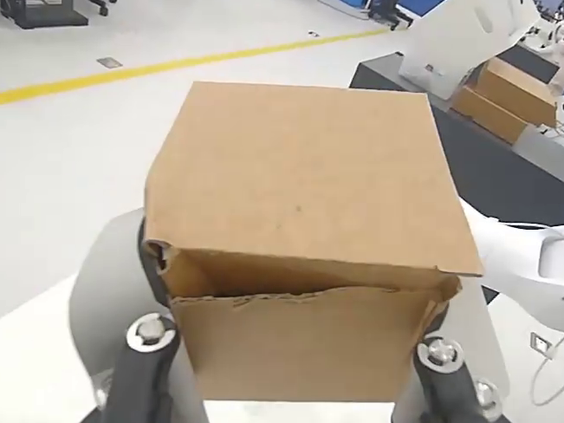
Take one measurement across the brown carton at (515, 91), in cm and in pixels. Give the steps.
Physical size ≈ 22.7 cm
Endpoints: (481, 72), (555, 114)
Size in pixels = √((555 - 481)² + (114 - 72)²) = 85 px
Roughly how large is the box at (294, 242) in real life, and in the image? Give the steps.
Physical size ≈ 7.6 cm
Endpoints: (145, 239), (474, 246)
Size in pixels = √((474 - 145)² + (246 - 239)²) = 329 px
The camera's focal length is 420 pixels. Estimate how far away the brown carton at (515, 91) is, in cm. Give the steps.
Distance = focal length × physical size / size in pixels = 420 × 22.7 / 85 = 112.2 cm
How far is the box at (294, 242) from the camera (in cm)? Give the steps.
Distance = focal length × physical size / size in pixels = 420 × 7.6 / 329 = 9.7 cm
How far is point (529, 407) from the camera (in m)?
1.755
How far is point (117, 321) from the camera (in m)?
0.089
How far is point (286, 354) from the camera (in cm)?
11.1
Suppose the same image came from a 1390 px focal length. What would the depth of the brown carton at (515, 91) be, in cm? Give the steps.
Distance = focal length × physical size / size in pixels = 1390 × 22.7 / 85 = 371.2 cm
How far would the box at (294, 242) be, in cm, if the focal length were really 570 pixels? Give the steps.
Distance = focal length × physical size / size in pixels = 570 × 7.6 / 329 = 13.2 cm
